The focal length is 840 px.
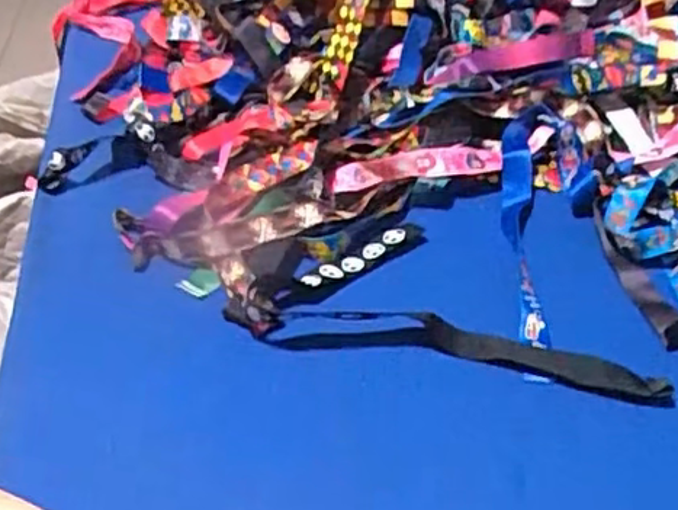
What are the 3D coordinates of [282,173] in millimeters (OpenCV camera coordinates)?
(-40, -57, 592)

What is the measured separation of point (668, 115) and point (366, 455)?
377 mm

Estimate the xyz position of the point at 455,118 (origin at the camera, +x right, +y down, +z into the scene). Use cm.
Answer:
(8.7, -10.3, 64.6)

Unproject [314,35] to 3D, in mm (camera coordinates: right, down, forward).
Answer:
(-20, -173, 674)

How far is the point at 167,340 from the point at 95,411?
62 millimetres

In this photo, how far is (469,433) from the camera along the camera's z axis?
485mm

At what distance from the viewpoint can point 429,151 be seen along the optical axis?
0.607m

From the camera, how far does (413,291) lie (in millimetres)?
539

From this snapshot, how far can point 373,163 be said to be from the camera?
61.5 cm

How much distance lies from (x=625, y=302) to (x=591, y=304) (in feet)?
0.079

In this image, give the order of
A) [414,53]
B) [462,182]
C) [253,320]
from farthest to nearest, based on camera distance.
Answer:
[414,53]
[462,182]
[253,320]

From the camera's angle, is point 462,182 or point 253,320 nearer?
point 253,320

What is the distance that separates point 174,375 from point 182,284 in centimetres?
6.2

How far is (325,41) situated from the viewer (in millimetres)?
668

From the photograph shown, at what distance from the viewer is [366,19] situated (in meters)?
0.684

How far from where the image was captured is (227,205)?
578 mm

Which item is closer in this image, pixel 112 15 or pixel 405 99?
pixel 405 99

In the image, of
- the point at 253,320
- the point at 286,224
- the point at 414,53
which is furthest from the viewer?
the point at 414,53

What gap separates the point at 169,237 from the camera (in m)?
0.550

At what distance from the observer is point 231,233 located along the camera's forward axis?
550 millimetres

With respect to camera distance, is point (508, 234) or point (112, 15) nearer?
point (508, 234)

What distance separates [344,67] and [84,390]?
0.317 metres

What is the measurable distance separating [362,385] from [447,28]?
0.318 metres
